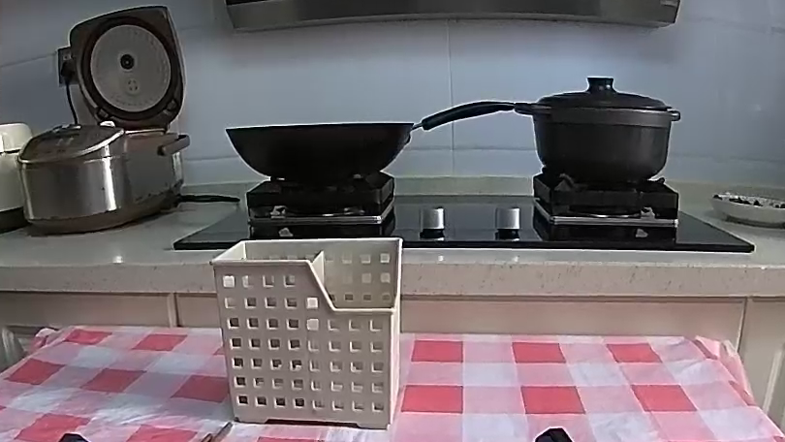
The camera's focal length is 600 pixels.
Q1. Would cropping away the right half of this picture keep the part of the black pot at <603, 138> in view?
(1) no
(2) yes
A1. 1

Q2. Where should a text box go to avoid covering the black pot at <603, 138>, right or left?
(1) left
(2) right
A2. 1

